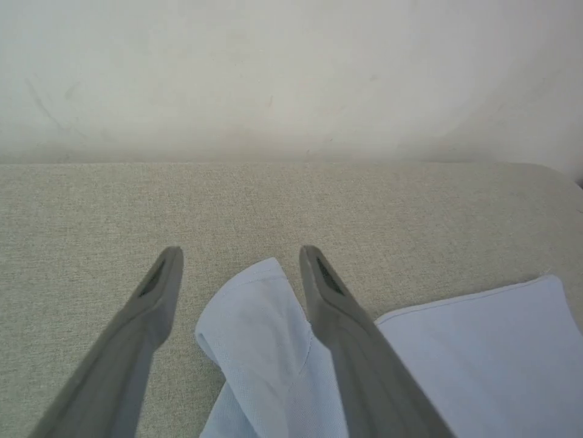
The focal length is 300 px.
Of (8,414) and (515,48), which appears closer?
(8,414)

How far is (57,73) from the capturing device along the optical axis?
28.2 centimetres

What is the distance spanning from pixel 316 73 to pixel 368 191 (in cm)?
15.6

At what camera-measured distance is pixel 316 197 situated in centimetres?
31.4

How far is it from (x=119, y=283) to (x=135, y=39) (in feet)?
0.78

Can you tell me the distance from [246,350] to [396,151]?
1.506ft

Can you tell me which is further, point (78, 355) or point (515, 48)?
point (515, 48)

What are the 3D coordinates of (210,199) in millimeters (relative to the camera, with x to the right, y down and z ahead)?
(-77, -19, 276)

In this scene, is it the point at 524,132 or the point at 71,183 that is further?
the point at 524,132

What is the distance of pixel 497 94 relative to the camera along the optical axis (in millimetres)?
468

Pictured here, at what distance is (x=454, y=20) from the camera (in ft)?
1.11

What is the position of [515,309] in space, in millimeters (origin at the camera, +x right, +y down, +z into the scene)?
(211, 86, 305)

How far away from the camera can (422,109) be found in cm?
46.3

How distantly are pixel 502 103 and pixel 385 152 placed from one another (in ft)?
0.60

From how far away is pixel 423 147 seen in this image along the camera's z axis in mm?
552

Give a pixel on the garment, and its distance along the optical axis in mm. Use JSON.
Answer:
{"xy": [492, 353], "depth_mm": 273}

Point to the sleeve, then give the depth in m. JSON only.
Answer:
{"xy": [255, 329], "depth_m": 0.209}

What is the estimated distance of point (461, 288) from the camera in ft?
0.98

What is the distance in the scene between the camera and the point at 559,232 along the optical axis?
0.40 meters
